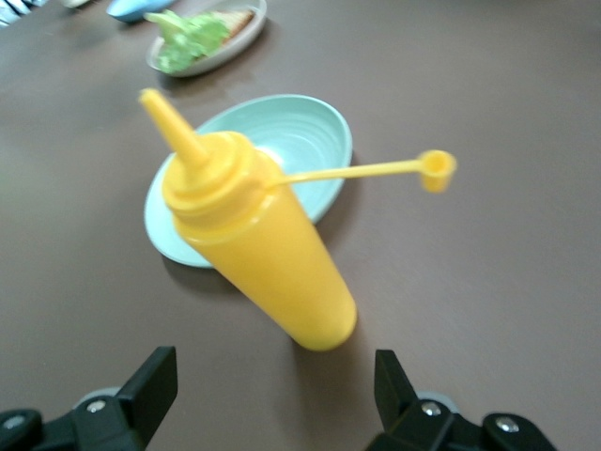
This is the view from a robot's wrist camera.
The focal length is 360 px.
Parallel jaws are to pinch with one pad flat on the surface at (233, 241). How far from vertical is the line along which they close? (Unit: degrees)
86

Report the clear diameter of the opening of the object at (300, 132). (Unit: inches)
7.4

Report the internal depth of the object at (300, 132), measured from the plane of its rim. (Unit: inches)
0.9

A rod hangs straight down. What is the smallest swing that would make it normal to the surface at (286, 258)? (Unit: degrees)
88

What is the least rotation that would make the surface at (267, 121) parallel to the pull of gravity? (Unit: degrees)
64

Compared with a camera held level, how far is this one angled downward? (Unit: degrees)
49

